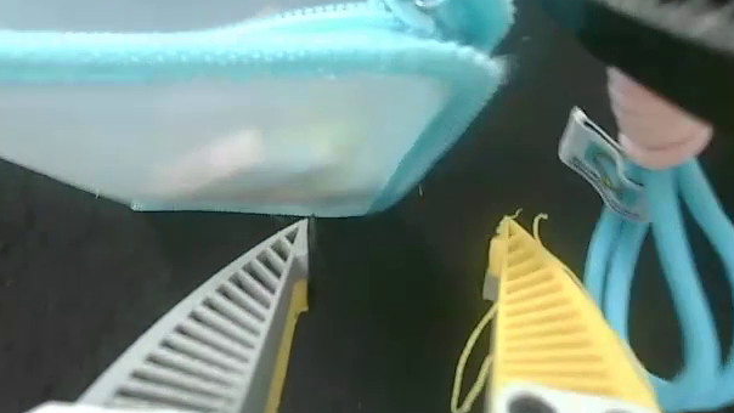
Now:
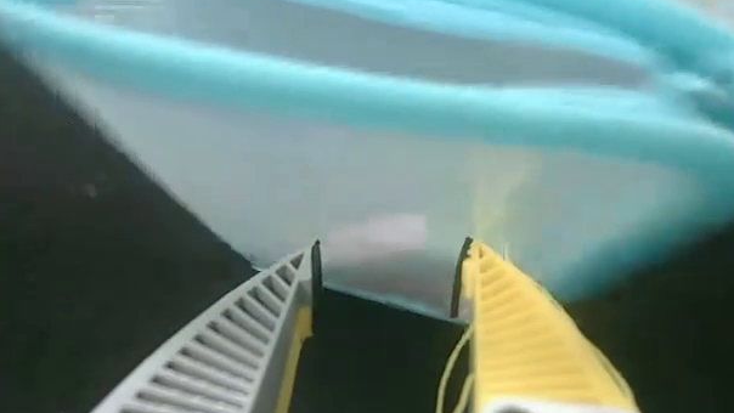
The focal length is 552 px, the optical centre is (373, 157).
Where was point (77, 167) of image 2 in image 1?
out of view
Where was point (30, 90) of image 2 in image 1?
out of view
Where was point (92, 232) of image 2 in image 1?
out of view
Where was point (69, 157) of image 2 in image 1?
out of view
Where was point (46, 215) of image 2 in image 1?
out of view
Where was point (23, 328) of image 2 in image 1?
out of view
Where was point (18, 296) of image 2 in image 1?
out of view
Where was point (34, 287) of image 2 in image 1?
out of view
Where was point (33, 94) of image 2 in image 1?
out of view
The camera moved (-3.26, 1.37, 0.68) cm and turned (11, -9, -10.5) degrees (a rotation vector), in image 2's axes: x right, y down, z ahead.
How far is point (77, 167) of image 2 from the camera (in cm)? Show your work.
Match in image 1: out of view, so can't triangulate
Estimated depth: about 34.2 cm
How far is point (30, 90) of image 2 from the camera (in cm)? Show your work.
Match in image 1: out of view, so can't triangulate
Estimated depth: about 39.8 cm
